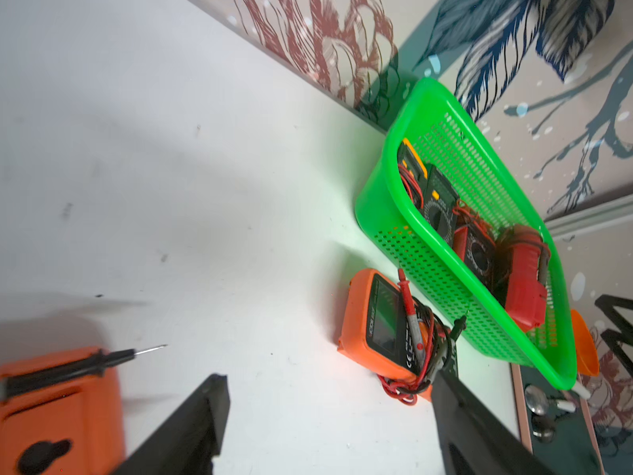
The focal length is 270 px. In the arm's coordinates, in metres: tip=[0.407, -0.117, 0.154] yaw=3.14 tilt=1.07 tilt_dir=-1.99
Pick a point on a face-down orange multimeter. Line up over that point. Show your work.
Face-down orange multimeter: at (38, 411)
Spot straight below the gripper: (219, 379)
Gap right in the image ≈ -0.086 m
Gap up in the image ≈ -0.010 m
Image right, in the arm's axes = (cos(yaw), sin(yaw)) = (cos(3.14), sin(3.14)) = (-1.000, 0.002)
Image up, in the arm's axes = (-sin(yaw), cos(yaw)) = (-0.002, -1.000)
Move = gap right × image right + gap up × image up = -0.086 × (-1.000, 0.002) + (-0.010) × (-0.002, -1.000) = (0.086, 0.010) m
Goal = tip + move = (0.407, -0.117) + (0.086, 0.010) = (0.493, -0.107) m
Distance to move = √(0.086² + 0.010²) = 0.087 m
Lined up before moving (within 0.02 m)? 0.087 ≥ 0.02, so no
